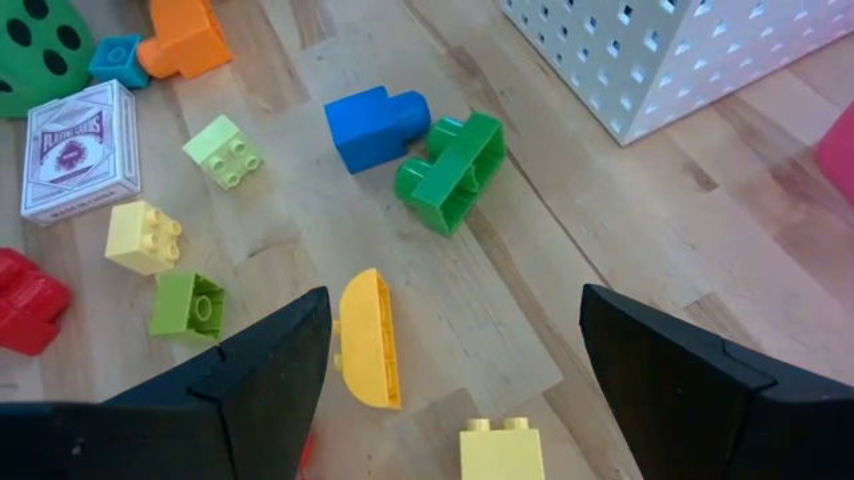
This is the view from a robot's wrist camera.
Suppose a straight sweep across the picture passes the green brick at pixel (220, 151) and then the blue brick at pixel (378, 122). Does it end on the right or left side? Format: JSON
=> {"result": "right"}
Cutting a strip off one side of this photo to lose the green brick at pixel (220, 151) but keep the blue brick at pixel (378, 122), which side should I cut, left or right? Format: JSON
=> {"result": "left"}
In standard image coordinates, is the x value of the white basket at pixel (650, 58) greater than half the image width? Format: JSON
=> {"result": "yes"}
